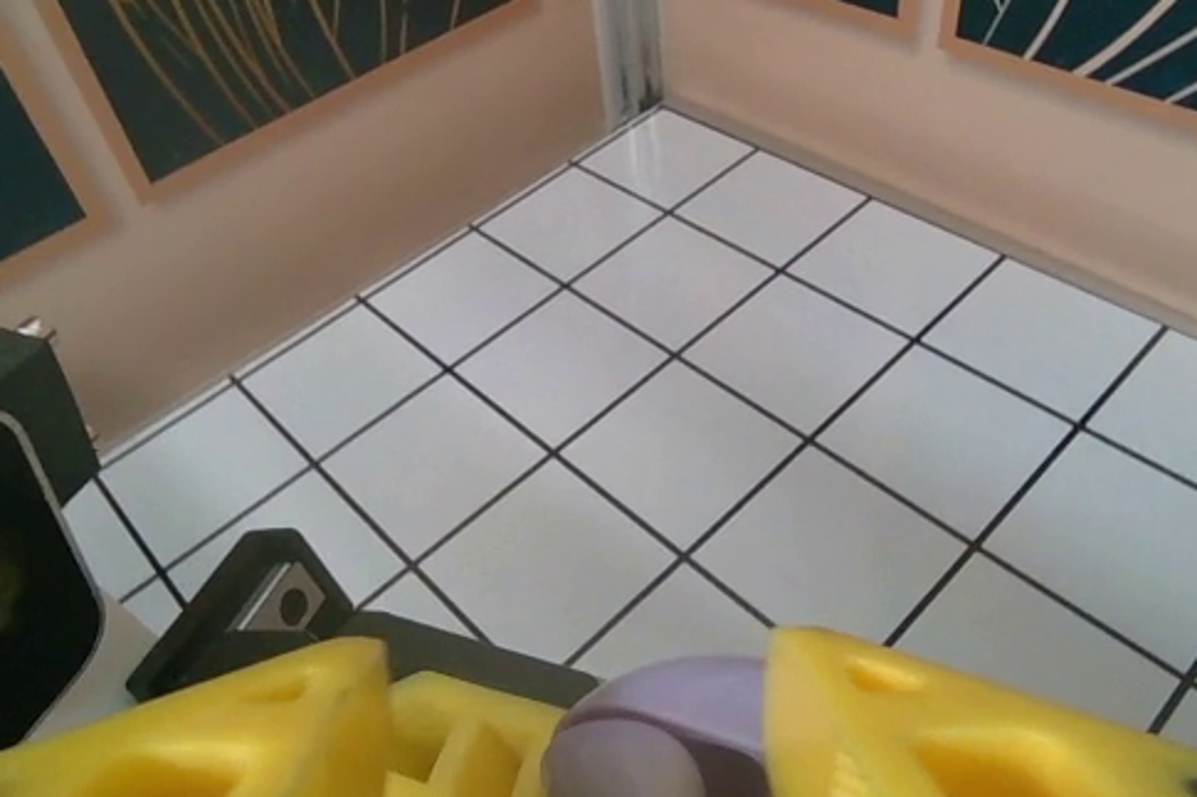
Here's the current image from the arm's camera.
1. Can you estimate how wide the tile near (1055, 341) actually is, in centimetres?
9 cm
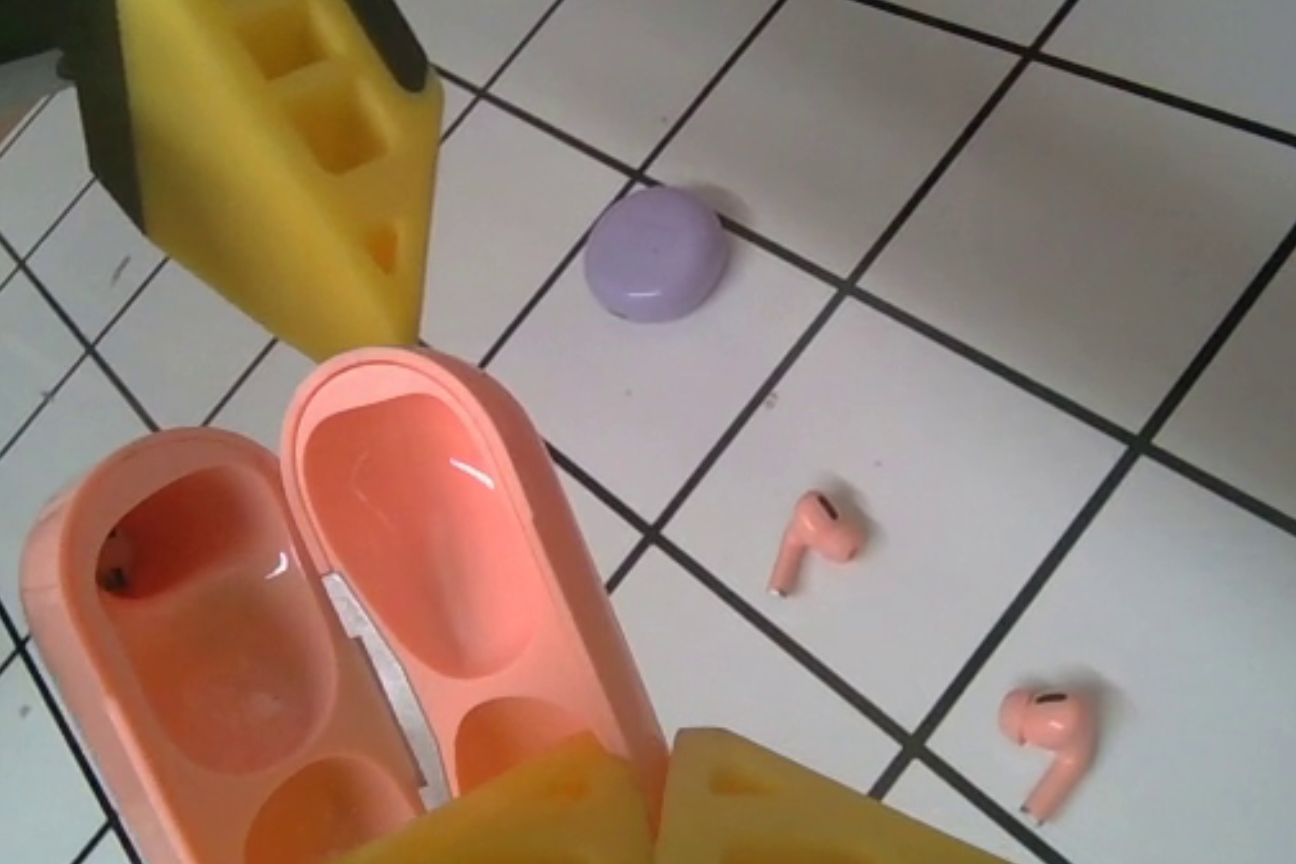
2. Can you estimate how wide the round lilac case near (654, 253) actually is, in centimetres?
5 cm
